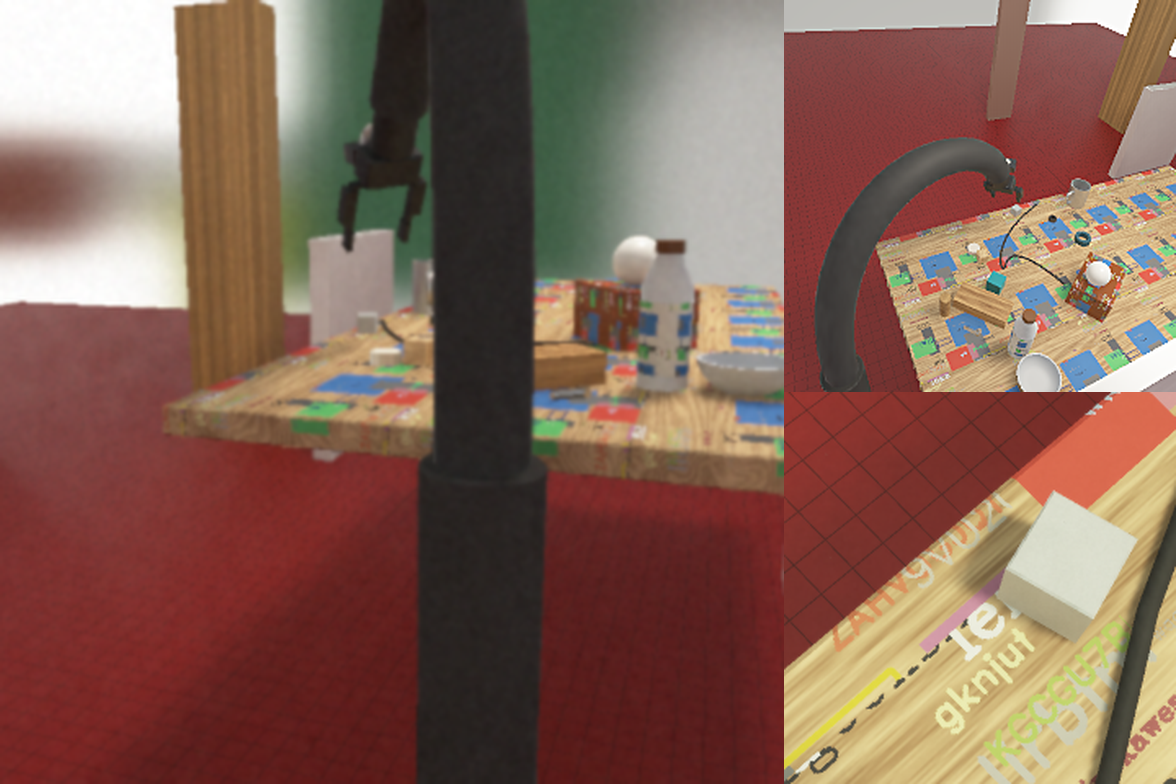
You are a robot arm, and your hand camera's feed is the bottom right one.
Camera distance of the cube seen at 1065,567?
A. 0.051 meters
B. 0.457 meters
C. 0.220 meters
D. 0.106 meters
C
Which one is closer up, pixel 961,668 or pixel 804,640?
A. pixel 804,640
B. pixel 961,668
B
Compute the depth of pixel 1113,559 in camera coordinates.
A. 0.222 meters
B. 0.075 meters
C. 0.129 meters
A
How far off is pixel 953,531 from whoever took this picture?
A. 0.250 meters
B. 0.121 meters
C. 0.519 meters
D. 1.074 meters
A
